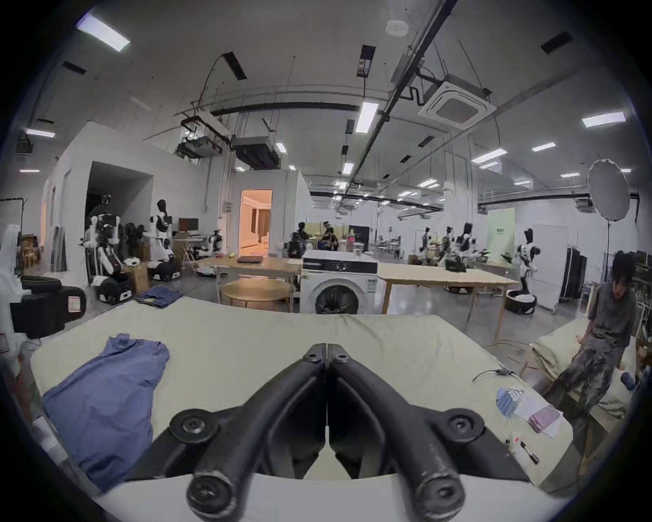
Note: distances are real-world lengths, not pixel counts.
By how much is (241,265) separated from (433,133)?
25.264 feet

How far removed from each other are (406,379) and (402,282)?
966mm

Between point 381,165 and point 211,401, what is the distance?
9.065m

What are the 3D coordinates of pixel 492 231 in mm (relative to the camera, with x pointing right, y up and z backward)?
(4340, 774, -3779)

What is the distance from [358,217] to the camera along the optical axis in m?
7.598

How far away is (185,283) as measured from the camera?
2930 millimetres

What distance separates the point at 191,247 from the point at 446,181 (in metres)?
8.125

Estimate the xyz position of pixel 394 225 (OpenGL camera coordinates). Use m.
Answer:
(2.808, 1.453, -7.526)

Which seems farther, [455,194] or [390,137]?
[390,137]

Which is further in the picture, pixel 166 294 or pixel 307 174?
pixel 307 174

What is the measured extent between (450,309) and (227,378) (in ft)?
11.071

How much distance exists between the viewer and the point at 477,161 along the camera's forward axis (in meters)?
3.600

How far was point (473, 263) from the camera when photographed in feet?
12.025

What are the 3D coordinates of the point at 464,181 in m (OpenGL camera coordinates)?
(4.802, 2.772, -5.210)

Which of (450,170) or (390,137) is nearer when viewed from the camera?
(450,170)

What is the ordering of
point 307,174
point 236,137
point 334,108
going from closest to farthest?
point 334,108, point 236,137, point 307,174

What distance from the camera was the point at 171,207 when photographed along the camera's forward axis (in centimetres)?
405.9

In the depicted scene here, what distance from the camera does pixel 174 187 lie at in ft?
13.251

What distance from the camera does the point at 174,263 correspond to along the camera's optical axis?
297.2cm

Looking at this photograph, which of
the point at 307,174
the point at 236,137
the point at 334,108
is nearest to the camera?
the point at 334,108

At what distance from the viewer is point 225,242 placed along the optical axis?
5.980 metres

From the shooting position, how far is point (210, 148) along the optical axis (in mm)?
4393

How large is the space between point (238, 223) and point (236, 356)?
21.098 ft
